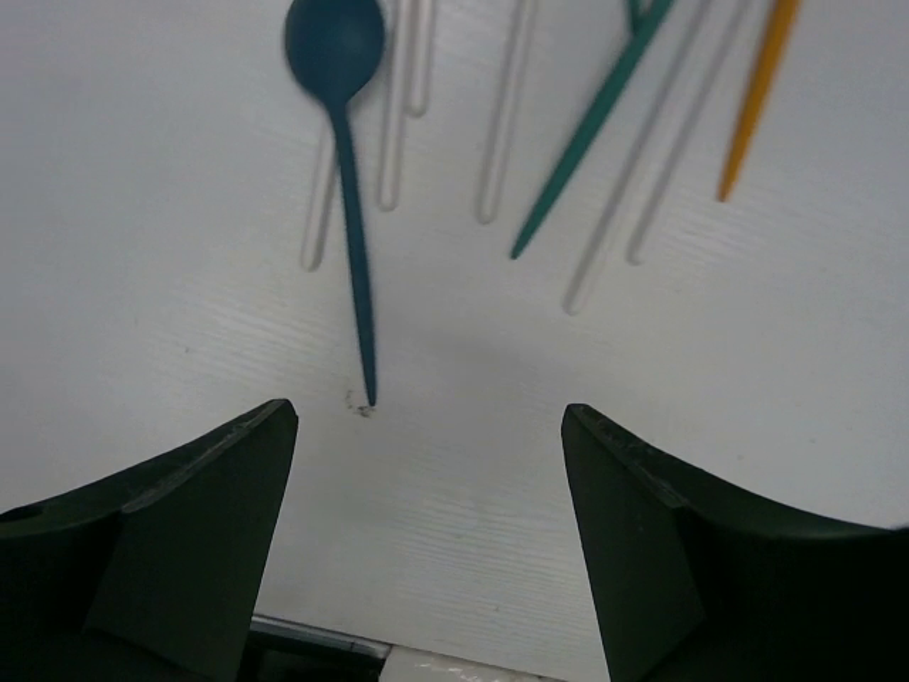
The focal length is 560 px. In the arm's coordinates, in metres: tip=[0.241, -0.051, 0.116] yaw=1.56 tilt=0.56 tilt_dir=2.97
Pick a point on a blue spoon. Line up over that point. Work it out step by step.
Blue spoon: pixel (350, 212)
Where the gripper would land: (413, 311)
Gap right in the picture ≈ -0.025 m
Gap up in the picture ≈ 0.045 m
Picture right, in the arm's axes = (cos(yaw), sin(yaw)) = (cos(1.56), sin(1.56)) = (0.011, 1.000)
Picture up, in the arm's axes = (-sin(yaw), cos(yaw)) = (-1.000, 0.011)
Move = gap right × picture right + gap up × picture up = -0.025 × (0.011, 1.000) + 0.045 × (-1.000, 0.011) = (-0.045, -0.025) m
Goal = tip + move = (0.241, -0.051) + (-0.045, -0.025) = (0.196, -0.076) m
Distance to move = √((-0.045)² + (-0.025)²) = 0.051 m
Lined up before moving (within 0.02 m)? 0.051 ≥ 0.02, so no
